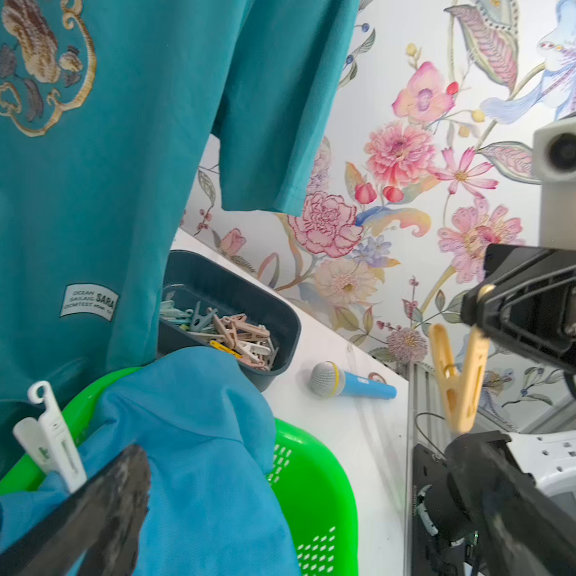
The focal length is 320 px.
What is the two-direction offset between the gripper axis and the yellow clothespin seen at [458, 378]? 82 mm right / 37 mm down
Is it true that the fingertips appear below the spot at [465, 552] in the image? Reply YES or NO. NO
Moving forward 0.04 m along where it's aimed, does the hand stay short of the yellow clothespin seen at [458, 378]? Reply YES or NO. YES
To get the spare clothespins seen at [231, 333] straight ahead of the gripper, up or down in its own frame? down
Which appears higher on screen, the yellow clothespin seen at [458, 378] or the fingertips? the yellow clothespin seen at [458, 378]
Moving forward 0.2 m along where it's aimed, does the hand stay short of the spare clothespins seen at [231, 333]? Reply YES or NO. YES
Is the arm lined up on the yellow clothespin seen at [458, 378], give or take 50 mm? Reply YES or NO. NO
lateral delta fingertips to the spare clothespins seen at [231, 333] 118 mm left
